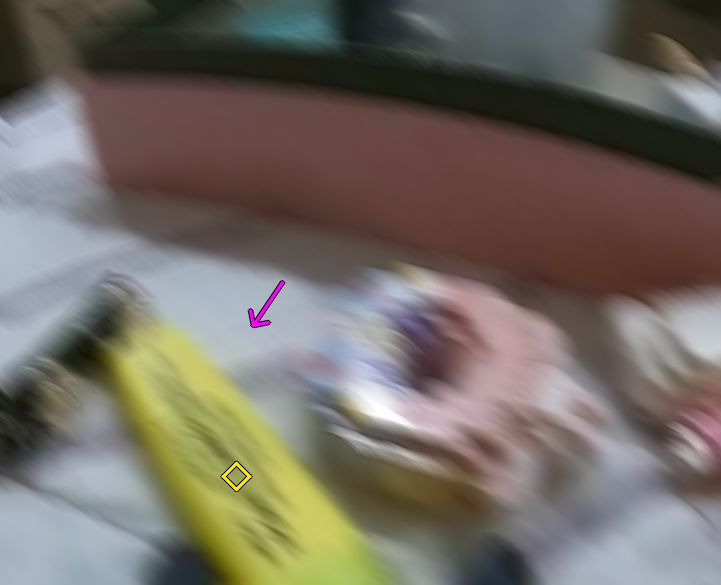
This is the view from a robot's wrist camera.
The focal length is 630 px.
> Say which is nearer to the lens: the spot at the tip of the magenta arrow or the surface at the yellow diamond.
The surface at the yellow diamond
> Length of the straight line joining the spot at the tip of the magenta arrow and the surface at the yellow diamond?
~5.4 cm
